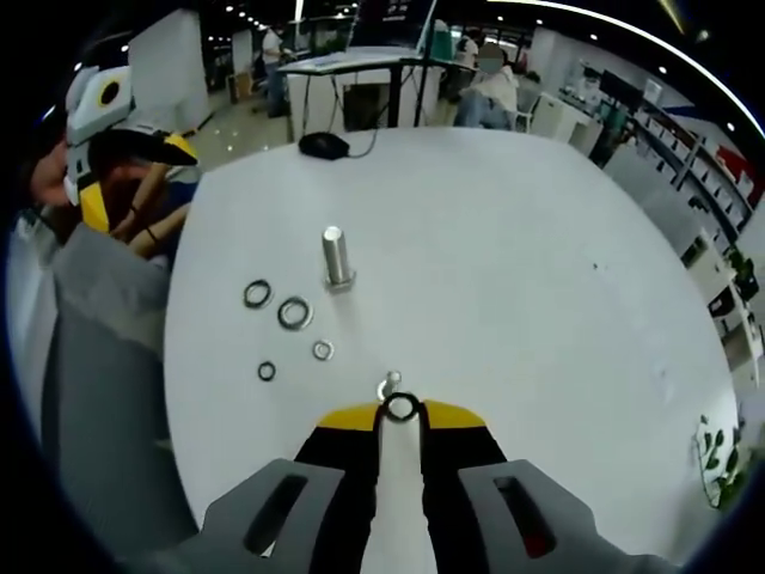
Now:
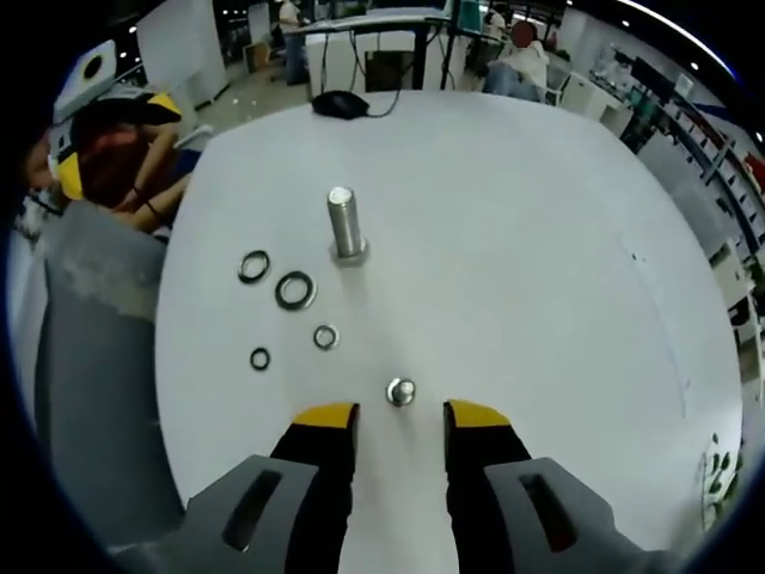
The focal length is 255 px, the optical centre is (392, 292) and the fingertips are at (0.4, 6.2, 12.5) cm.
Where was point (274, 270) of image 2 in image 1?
[275, 297]
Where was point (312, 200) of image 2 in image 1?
[303, 236]
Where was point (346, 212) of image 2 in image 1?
[337, 247]
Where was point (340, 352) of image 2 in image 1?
[335, 362]
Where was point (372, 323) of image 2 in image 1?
[361, 337]
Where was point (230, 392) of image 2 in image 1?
[238, 402]
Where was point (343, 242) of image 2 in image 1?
[335, 272]
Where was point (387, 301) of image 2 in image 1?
[373, 319]
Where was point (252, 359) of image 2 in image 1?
[259, 372]
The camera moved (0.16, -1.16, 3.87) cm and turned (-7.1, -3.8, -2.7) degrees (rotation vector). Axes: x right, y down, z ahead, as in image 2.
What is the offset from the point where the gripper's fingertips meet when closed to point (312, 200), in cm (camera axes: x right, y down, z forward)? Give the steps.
Same point in image 1: (303, 236)
Lens distortion: too large to triangulate
Depth ≈ 24.8 cm
Right of the camera ≈ -8.4 cm
Down from the camera ≈ -9.8 cm
Offset = (right, down, depth) - fingertips = (-8.4, -9.8, 24.8) - (0.4, 6.2, 12.5) = (-8.8, -16.0, 12.3) cm
Between the fingers? no
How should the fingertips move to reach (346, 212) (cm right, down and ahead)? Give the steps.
Same point in image 1: (337, 247)
Lens distortion: too large to triangulate
Depth ≈ 16.2 cm
Right of the camera ≈ -3.1 cm
Down from the camera ≈ -5.3 cm
Offset = (right, down, depth) - fingertips = (-3.1, -5.3, 16.2) - (0.4, 6.2, 12.5) = (-3.5, -11.5, 3.7) cm
Between the fingers? no
